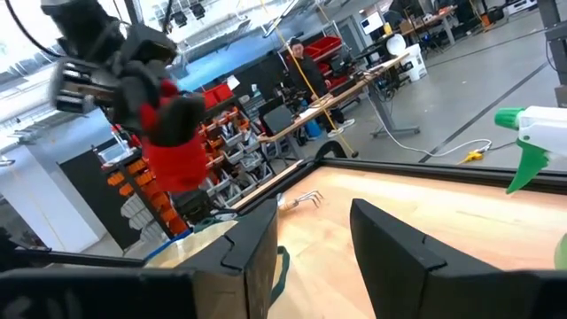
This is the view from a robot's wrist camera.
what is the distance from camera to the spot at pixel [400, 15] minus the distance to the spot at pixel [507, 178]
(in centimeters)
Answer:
497
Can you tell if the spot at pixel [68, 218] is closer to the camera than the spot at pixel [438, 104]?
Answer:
No.
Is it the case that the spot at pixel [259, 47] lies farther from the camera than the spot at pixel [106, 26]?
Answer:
Yes.
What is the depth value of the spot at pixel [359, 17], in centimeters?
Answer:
513
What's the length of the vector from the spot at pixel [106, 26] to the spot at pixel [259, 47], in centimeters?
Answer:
502
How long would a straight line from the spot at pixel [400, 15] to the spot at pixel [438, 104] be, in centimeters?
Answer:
278
